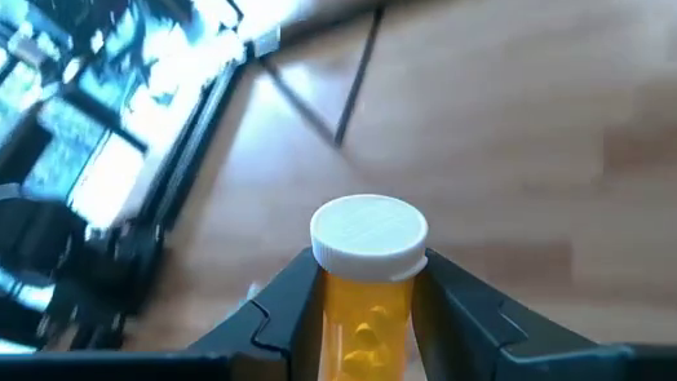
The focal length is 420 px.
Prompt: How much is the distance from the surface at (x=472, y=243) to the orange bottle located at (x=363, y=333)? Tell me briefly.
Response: Roughly 22.3 cm.

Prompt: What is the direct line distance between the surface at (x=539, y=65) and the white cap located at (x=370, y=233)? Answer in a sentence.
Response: It comes to 32.1 cm.

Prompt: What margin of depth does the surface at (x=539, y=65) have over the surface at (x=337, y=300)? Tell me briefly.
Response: Estimated 25.5 cm.

